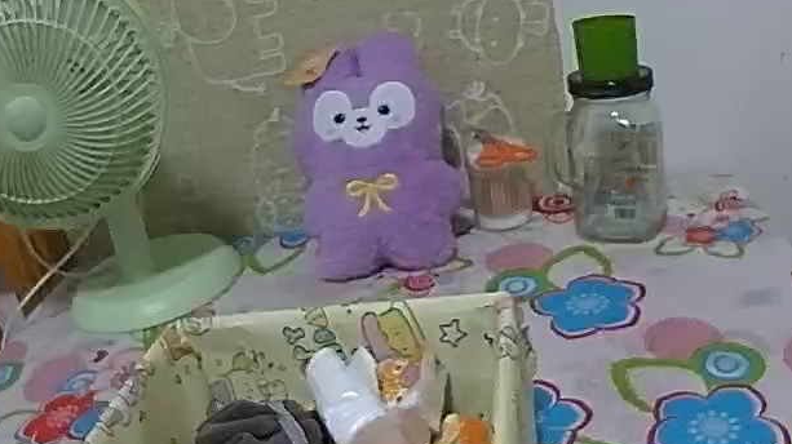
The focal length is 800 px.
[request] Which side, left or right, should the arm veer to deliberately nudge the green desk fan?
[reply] Left.
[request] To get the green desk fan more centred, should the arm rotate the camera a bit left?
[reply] Yes.
